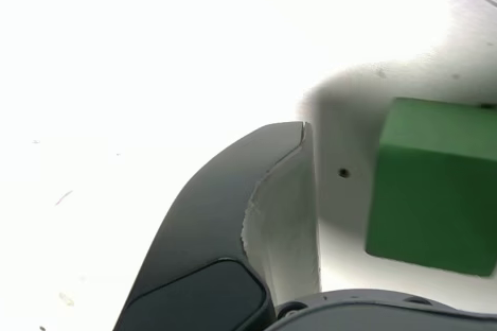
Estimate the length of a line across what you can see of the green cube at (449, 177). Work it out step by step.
Physical size ≈ 5.3 cm
Edge pixels: (436, 267), (461, 105)
Size in pixels = √((461 - 436)² + (267 - 105)²) = 164 px
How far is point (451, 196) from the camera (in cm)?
11.3
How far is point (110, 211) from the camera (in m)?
0.215
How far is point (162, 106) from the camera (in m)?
0.175
